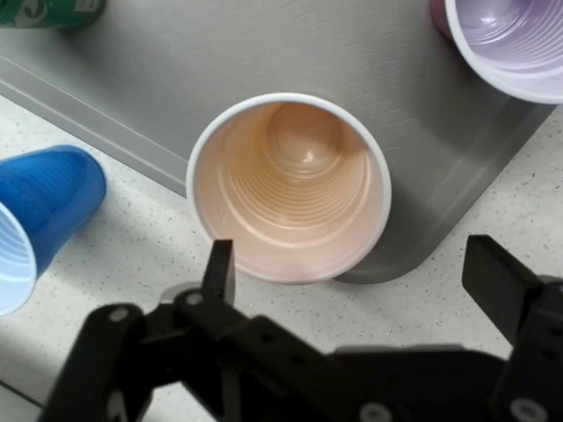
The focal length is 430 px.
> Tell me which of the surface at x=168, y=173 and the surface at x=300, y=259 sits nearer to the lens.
The surface at x=300, y=259
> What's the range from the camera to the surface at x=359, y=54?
0.276 m
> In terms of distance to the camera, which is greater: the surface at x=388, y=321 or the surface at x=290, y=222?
The surface at x=388, y=321
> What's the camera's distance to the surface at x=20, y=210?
0.230 m
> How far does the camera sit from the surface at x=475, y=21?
0.261 m
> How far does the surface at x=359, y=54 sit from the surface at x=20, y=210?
0.222 m
